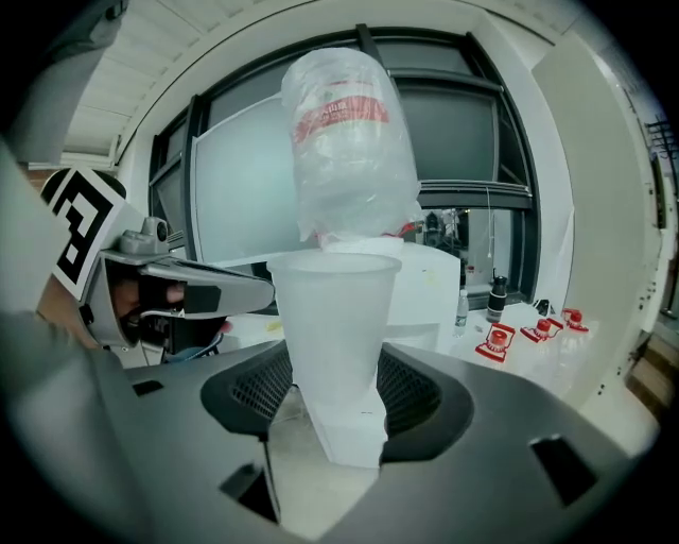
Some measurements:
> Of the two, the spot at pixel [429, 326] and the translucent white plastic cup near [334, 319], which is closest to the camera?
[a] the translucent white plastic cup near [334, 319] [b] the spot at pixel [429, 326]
[a]
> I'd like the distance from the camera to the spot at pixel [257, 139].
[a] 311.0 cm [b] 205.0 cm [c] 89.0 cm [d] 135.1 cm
[c]
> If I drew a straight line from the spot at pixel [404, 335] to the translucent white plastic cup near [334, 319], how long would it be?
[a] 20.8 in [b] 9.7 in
[b]
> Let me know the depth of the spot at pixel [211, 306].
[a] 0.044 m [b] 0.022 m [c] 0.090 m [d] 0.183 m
[c]
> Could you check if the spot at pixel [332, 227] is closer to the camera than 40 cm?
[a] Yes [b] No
[a]
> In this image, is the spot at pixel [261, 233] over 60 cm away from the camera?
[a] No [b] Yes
[b]
